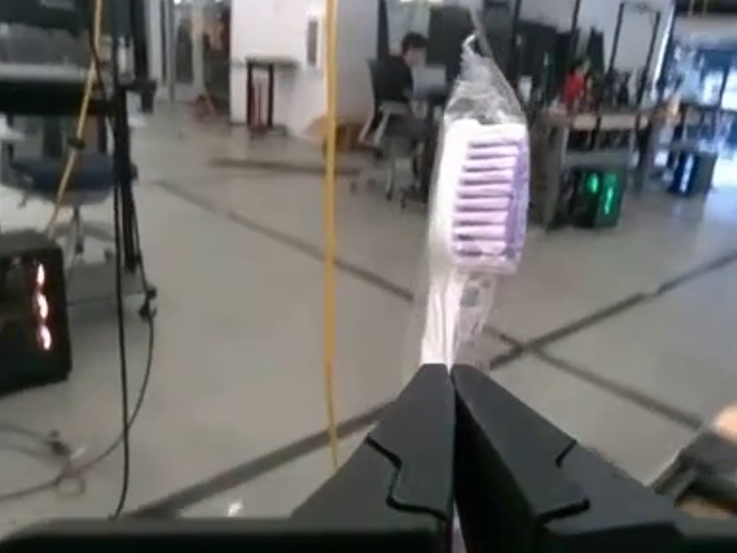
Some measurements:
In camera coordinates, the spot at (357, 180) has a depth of 5.4 m.
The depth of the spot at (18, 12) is 2.1 m.
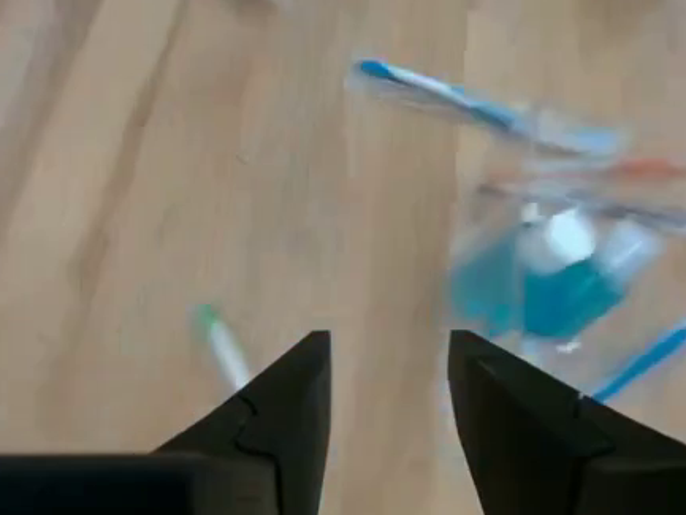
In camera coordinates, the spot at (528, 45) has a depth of 0.4 m.
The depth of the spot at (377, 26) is 0.3 m.
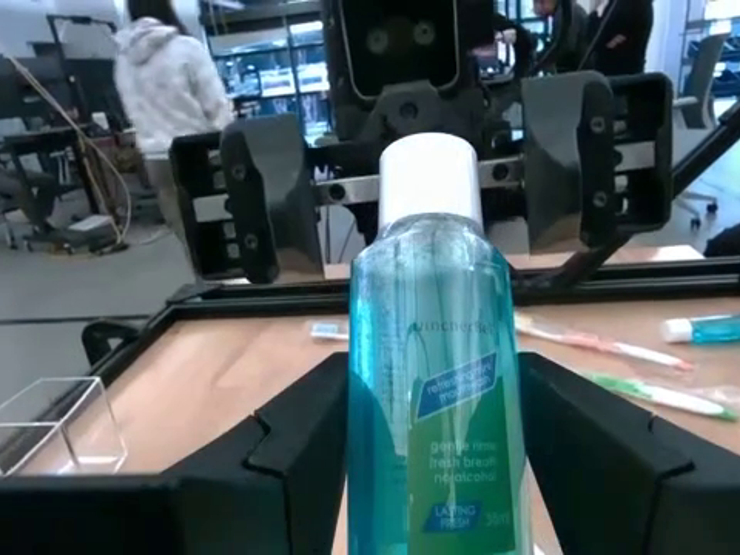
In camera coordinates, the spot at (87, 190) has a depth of 4.3 m.
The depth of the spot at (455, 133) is 0.2 m.
